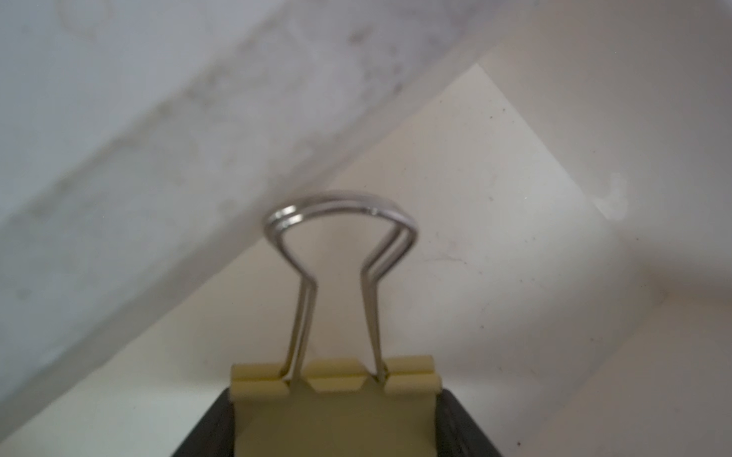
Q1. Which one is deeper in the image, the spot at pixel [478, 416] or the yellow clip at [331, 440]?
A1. The spot at pixel [478, 416]

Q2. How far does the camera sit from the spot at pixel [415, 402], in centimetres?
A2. ~9.3 centimetres

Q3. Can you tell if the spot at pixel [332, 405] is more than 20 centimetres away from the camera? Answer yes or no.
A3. No

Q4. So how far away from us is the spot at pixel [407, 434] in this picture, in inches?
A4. ~3.6 inches

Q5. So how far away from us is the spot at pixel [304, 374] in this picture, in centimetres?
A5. ~8.9 centimetres

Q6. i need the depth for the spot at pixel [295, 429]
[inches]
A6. ~3.4 inches

